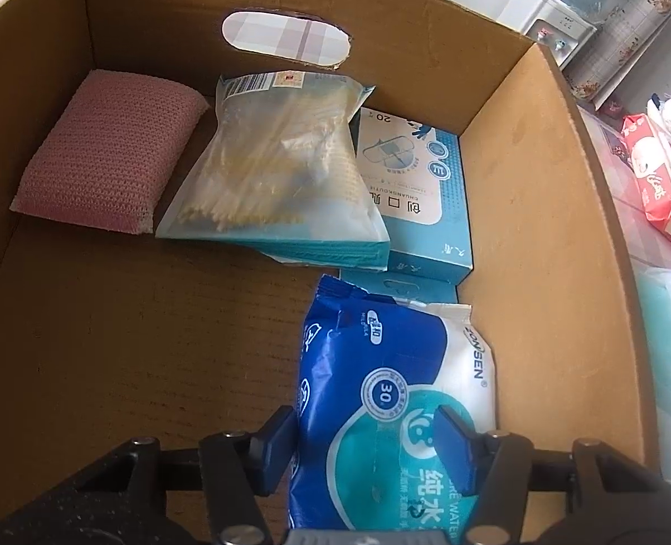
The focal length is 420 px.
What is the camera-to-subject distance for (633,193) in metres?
0.381

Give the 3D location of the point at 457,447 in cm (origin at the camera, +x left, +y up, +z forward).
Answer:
(-3.5, -5.0, 10.9)

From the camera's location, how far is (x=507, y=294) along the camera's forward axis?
19.0 centimetres

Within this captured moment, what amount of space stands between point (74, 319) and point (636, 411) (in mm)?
241

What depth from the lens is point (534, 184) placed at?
0.188 m

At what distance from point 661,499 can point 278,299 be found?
18.5cm

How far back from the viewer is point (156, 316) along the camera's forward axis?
0.632 ft

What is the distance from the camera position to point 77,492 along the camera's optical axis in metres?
0.062

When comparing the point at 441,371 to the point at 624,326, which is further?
the point at 441,371

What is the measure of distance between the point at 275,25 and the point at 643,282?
266 millimetres

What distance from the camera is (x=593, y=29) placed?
114.0 centimetres

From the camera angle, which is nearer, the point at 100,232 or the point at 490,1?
the point at 100,232

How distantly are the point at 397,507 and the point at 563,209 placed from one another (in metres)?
0.141

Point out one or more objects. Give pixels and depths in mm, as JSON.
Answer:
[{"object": "box floor", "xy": [129, 339], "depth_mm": 184}, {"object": "pink sponge", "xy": [106, 155], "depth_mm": 179}, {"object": "open cardboard box", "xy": [558, 250], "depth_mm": 163}, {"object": "blue plaster box", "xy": [418, 205], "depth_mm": 235}]

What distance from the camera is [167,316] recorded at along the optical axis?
194mm

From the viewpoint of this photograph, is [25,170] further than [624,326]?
Yes

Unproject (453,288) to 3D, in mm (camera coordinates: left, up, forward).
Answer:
(-67, -9, 233)

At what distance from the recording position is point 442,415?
0.130 meters
